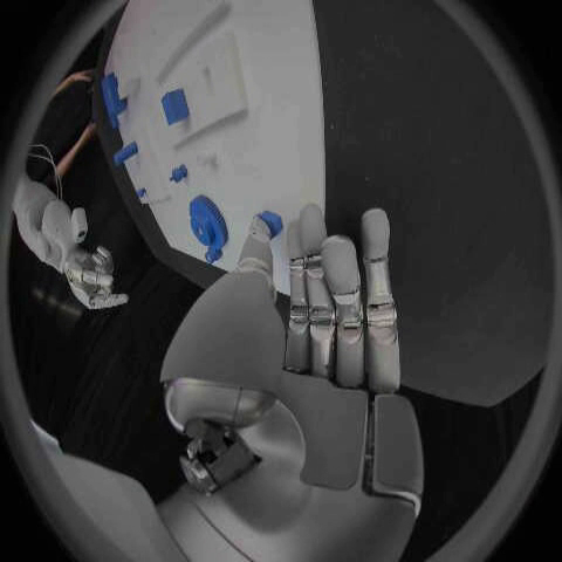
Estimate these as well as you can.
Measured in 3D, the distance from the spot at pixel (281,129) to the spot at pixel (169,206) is 23.4 cm.
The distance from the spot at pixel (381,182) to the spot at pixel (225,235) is 16.8 cm.
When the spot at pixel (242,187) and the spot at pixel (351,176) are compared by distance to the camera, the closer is the spot at pixel (351,176).
